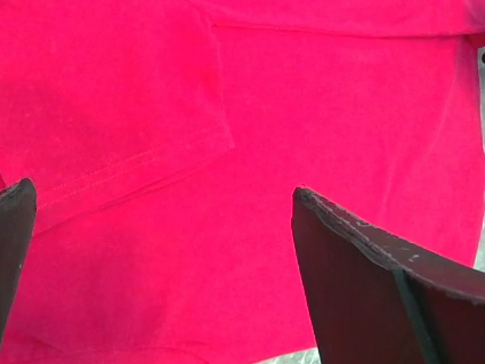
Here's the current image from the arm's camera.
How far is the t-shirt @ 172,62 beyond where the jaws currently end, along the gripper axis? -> about 0.174 m
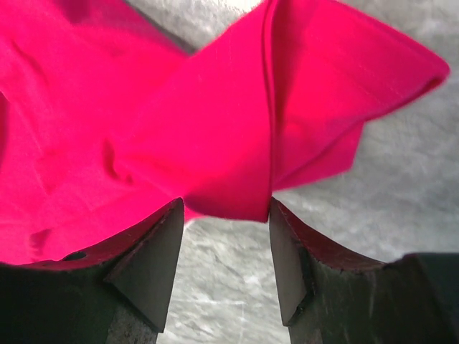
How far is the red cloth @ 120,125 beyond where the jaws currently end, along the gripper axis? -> about 0.059 m
